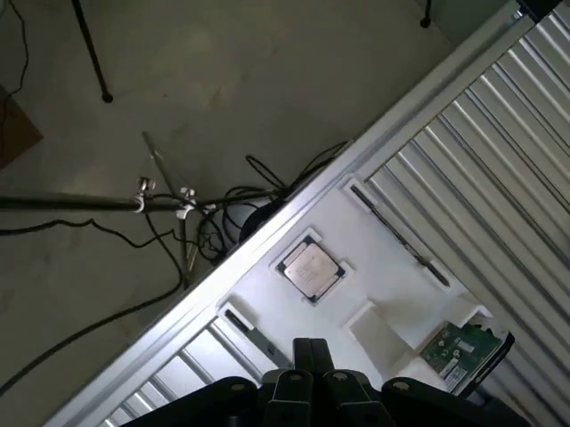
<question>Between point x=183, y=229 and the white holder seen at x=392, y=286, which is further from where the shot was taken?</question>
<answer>point x=183, y=229</answer>
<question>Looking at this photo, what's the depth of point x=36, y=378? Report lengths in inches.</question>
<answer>46.5 in</answer>
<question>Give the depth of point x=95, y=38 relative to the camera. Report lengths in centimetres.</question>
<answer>118.5 cm</answer>
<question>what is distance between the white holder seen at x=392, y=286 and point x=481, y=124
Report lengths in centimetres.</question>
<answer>19.2 cm</answer>
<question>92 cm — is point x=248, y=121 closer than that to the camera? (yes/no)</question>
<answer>no</answer>
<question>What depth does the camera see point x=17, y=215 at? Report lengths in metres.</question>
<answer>1.191 m</answer>
